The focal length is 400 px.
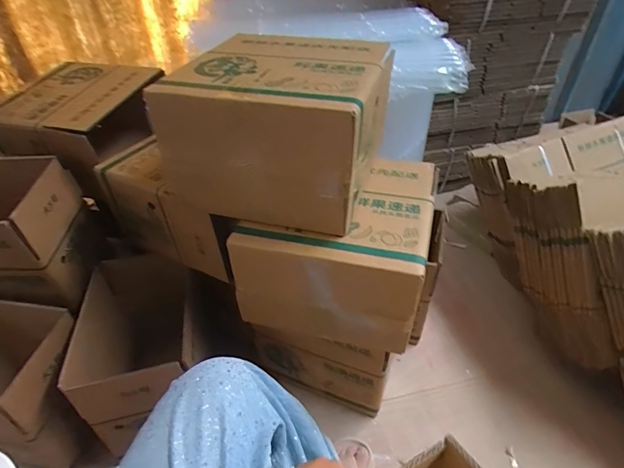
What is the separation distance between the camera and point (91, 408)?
0.682 meters

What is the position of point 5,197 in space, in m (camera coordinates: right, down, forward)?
(-0.650, -0.077, 0.843)

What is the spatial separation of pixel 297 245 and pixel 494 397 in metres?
0.643

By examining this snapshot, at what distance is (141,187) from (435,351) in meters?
0.780

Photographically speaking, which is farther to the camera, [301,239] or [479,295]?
[479,295]

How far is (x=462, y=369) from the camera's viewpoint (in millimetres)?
962

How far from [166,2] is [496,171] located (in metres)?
1.184

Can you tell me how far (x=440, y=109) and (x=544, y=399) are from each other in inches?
34.54

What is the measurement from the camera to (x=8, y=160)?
0.817m

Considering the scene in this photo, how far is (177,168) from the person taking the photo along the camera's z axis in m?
0.713

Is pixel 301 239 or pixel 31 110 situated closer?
pixel 301 239

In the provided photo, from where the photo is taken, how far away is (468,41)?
3.887ft

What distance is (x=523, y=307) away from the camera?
1123 millimetres

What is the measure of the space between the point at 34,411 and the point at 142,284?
0.941 ft

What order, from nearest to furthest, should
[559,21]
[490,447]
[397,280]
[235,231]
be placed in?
[397,280]
[235,231]
[490,447]
[559,21]

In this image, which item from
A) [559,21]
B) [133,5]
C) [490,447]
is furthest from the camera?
[559,21]

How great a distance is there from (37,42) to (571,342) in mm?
1642

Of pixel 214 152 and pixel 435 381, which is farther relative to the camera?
pixel 435 381

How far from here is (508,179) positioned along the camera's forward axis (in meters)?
1.020

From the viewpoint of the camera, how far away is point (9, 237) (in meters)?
0.693

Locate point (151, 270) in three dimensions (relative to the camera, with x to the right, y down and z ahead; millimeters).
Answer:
(-349, 78, 862)

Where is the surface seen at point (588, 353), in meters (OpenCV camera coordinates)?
(0.602, 0.260, 0.866)

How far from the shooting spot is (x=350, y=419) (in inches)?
34.83
